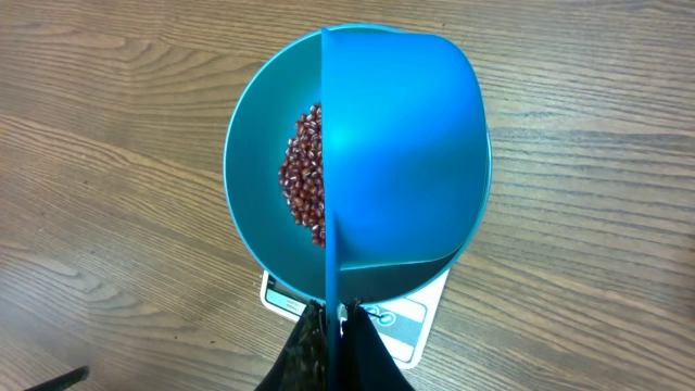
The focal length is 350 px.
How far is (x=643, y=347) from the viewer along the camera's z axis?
0.812 feet

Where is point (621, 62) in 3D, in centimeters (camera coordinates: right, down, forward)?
(19.7, -9.4, 24.8)

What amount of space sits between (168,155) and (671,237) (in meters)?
0.443

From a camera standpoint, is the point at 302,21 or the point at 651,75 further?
the point at 302,21

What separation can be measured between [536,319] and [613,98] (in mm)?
172

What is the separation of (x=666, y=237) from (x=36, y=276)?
0.660 meters

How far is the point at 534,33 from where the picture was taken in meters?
0.265

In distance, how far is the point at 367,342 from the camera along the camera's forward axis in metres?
0.069

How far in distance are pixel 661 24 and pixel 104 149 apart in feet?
1.735

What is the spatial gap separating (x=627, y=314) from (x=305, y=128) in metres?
0.270

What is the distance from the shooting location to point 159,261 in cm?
38.5

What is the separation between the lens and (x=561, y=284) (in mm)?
263

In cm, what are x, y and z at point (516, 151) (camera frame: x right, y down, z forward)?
(13.3, -3.3, 27.1)

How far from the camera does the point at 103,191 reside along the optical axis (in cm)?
40.9

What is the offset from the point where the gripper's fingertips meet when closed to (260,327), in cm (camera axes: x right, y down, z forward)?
(-8.3, 9.7, 25.2)

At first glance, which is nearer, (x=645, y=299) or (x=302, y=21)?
(x=645, y=299)

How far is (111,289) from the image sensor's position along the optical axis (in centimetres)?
40.9

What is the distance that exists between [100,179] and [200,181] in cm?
14.5

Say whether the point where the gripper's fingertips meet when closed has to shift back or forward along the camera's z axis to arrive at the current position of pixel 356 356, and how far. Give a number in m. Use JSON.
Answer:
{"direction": "back", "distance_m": 0.031}

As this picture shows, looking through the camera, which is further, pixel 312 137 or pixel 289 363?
pixel 312 137

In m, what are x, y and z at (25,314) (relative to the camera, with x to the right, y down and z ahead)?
(-0.419, 0.158, 0.458)

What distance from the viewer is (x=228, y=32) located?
0.351 meters

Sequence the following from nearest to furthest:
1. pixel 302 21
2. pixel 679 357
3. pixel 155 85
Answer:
pixel 679 357, pixel 302 21, pixel 155 85

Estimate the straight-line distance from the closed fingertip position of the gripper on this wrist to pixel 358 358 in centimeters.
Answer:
3.2

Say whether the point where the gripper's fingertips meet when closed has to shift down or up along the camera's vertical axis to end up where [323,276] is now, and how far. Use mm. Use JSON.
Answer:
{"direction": "down", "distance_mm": 21}

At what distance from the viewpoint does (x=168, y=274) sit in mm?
381

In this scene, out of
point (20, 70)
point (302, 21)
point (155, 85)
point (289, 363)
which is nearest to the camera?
point (289, 363)
